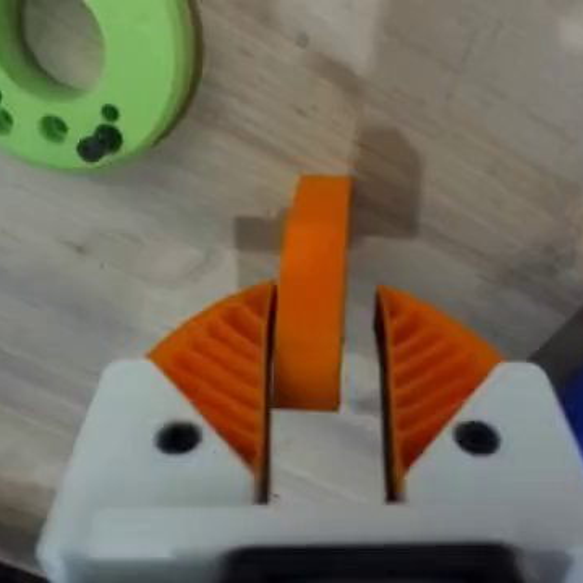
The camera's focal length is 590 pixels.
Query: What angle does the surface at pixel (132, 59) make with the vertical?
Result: about 89 deg
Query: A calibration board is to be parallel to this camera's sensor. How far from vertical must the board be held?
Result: about 59 deg
